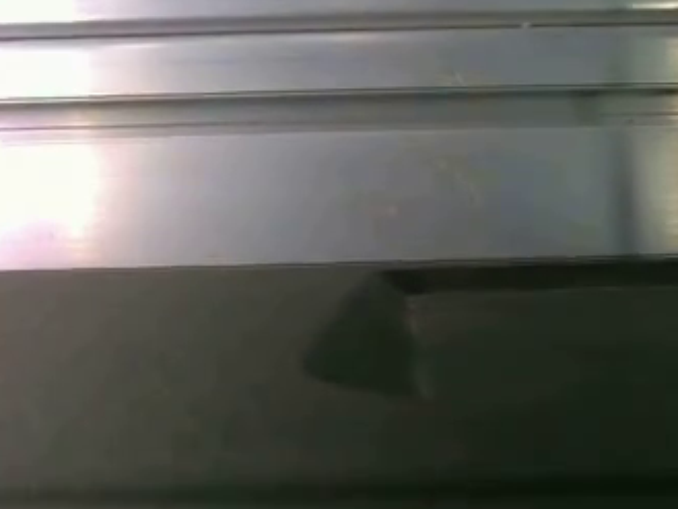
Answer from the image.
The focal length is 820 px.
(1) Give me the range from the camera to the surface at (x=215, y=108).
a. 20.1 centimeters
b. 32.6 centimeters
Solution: a.
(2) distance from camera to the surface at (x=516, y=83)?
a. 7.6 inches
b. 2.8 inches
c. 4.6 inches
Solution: a.
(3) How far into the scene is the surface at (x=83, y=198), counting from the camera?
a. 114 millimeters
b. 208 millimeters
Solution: b.
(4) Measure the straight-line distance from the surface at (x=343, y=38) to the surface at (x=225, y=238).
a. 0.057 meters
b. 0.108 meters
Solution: a.
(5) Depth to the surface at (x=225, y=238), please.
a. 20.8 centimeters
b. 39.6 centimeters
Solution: a.
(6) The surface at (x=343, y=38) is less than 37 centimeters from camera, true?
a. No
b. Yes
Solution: b.
